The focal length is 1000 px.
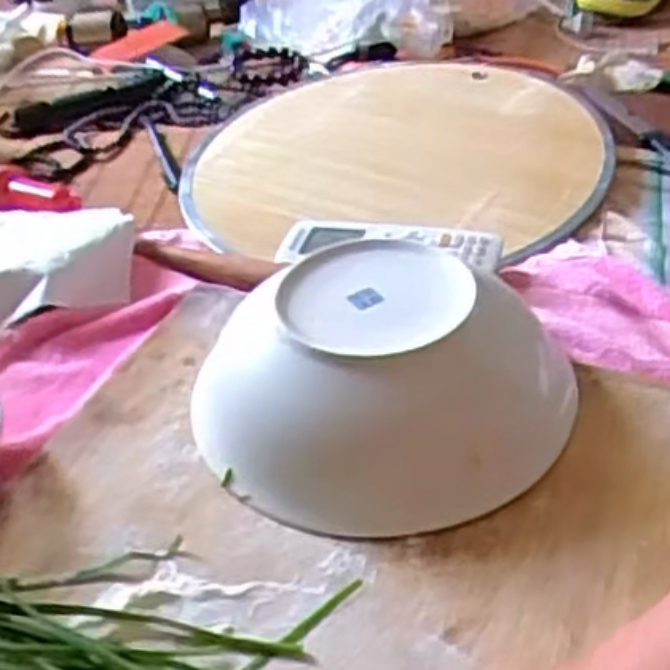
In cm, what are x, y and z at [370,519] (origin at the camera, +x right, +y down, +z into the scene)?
(1.7, 8.8, 48.6)

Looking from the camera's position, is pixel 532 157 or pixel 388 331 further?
pixel 532 157

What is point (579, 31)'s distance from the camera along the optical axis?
3.743 feet

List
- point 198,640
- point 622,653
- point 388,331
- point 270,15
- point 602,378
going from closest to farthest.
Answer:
point 622,653
point 198,640
point 388,331
point 602,378
point 270,15

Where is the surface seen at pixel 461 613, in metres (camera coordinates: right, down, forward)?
(0.057, 0.125, 0.452)

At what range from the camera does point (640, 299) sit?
0.648m

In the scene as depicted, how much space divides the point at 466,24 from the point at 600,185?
0.422 metres

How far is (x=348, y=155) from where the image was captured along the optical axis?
797 mm

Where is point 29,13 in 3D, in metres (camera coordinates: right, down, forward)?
(-0.397, -0.419, 1.316)

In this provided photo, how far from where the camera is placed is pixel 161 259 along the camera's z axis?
2.355 feet

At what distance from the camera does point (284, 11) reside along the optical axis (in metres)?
1.075

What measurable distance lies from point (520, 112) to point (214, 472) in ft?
1.497

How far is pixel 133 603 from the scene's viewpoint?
0.471 metres

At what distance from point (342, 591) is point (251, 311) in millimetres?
164

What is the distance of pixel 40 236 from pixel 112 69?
1.238 feet

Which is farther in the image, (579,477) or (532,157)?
(532,157)

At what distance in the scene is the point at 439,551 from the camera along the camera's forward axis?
18.84 inches

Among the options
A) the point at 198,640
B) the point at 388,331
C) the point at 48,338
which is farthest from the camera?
the point at 48,338

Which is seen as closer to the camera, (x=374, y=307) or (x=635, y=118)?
(x=374, y=307)

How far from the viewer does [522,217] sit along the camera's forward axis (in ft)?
2.363

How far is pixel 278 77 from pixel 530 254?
37.9cm

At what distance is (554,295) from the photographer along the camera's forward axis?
645mm

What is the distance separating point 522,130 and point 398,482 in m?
0.418
